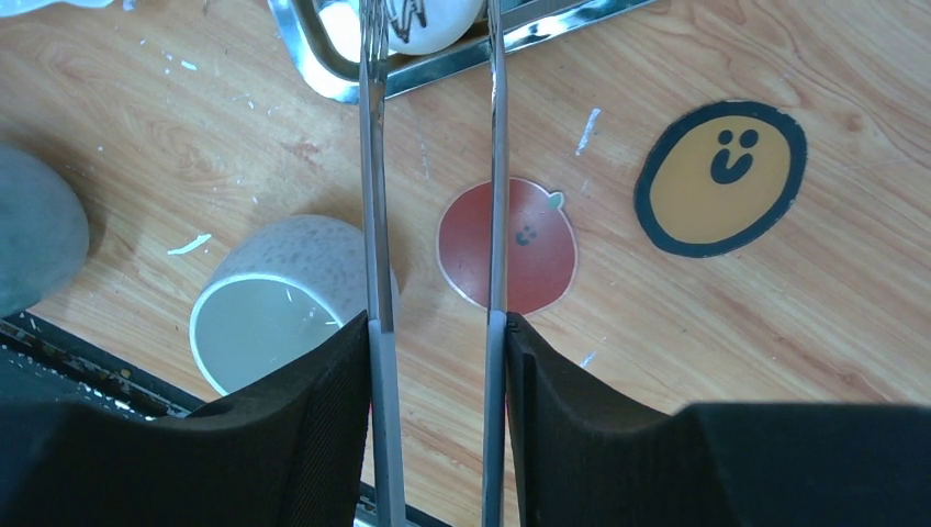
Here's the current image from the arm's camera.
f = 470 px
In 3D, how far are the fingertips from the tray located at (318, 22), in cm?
18.3 centimeters
